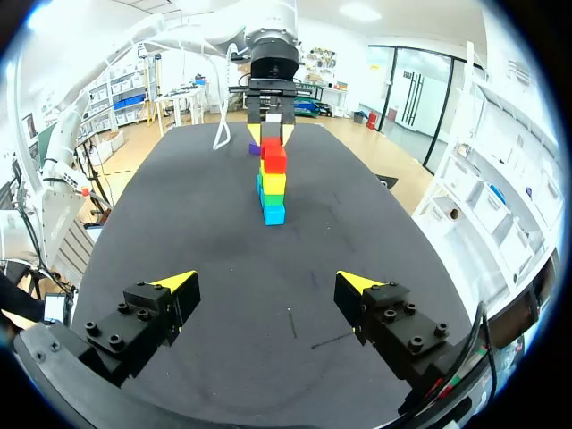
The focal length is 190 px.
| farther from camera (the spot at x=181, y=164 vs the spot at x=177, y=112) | spot at x=177, y=112 |
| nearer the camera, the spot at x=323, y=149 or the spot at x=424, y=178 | spot at x=323, y=149 |
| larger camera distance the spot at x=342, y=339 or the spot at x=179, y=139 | spot at x=179, y=139 |
